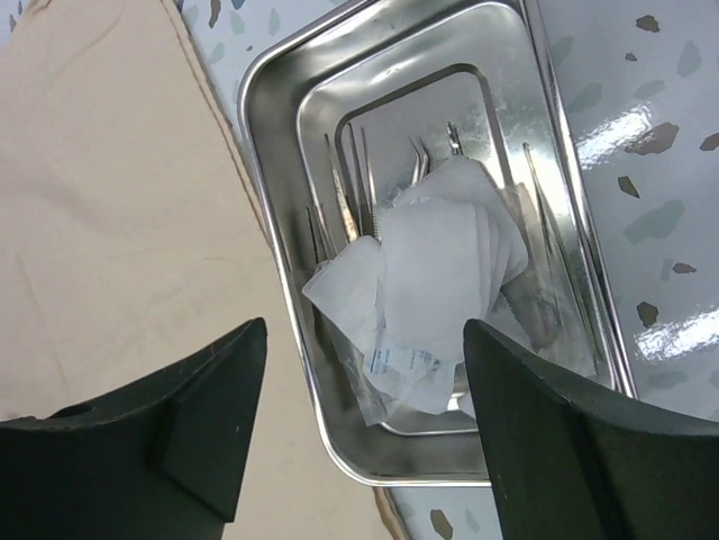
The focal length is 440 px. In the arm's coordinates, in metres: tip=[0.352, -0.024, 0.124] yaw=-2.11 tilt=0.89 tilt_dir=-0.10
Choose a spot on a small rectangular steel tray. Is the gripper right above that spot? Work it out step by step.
Small rectangular steel tray: at (398, 68)
Going straight down, the gripper lands at: (433, 302)
Offset right in the picture ≈ -0.034 m
Offset up in the picture ≈ 0.124 m
Picture right, in the arm's axes = (cos(yaw), sin(yaw)) = (cos(-2.11), sin(-2.11)) = (-0.513, -0.858)
Picture up, in the arm's axes = (-sin(yaw), cos(yaw)) = (0.858, -0.513)
Move = offset right × picture right + offset up × picture up = -0.034 × (-0.513, -0.858) + 0.124 × (0.858, -0.513) = (0.124, -0.034) m
Target = tip + move = (0.352, -0.024) + (0.124, -0.034) = (0.476, -0.058) m
Length of the move = √(0.124² + (-0.034)²) = 0.129 m
Lined up (within 0.02 m)? 0.129 ≥ 0.02, so no
